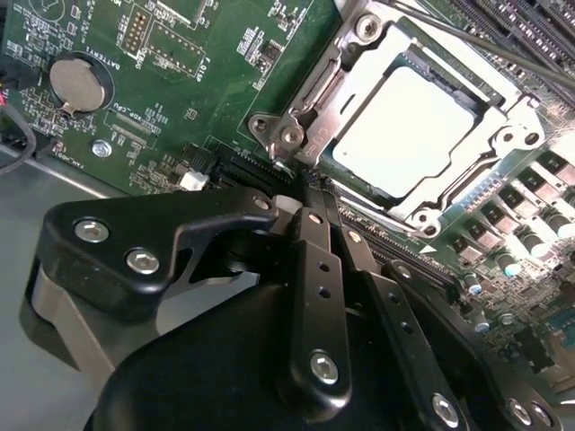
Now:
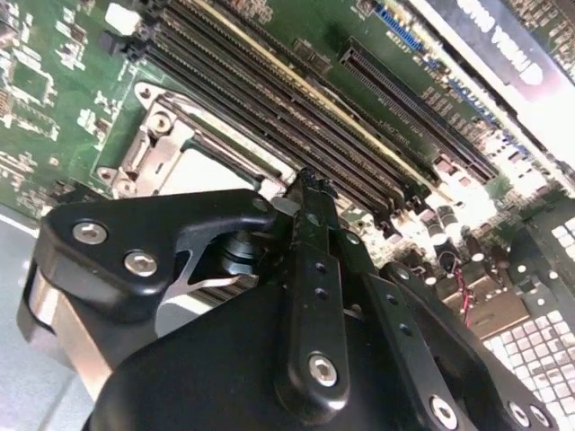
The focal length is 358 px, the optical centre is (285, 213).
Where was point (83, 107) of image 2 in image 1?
[250, 24]
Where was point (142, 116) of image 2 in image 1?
[334, 28]
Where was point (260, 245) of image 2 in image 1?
moved
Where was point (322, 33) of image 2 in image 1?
out of view
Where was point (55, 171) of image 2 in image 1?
[190, 128]
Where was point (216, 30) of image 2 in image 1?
out of view
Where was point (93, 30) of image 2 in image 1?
out of view
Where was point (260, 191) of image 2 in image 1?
[480, 125]
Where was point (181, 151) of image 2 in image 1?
[385, 74]
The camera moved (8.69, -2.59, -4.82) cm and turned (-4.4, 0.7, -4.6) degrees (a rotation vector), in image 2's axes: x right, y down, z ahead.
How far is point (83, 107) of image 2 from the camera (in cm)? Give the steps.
In image 1: (250, 24)
Lens distortion: small
Corrected for the turn = (250, 24) rotated by (4.4, -0.7, 4.6) degrees = (261, -15)
Disparity in x = 261 - 83 = 178 px
Pixels from centre = 261 - 285 = -24 px
Depth = (focal length * move right - pixels from centre * move ahead) / disparity = (358 * 8.69 - (-24) * (-4.82)) / 178 = (3111.02 - 115.68) / 178 = 2995.34 / 178 = 16.8 cm
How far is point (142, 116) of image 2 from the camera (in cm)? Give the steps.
In image 1: (334, 28)
Lens distortion: small
Corrected for the turn = (334, 28) rotated by (4.4, -0.7, 4.6) degrees = (348, -3)
Disparity in x = 348 - 142 = 206 px
Pixels from centre = 348 - 285 = 63 px
Depth = (focal length * move right - pixels from centre * move ahead) / disparity = (358 * 8.69 - 63 * (-4.82)) / 206 = (3111.02 - (-303.66)) / 206 = 3414.68 / 206 = 16.6 cm
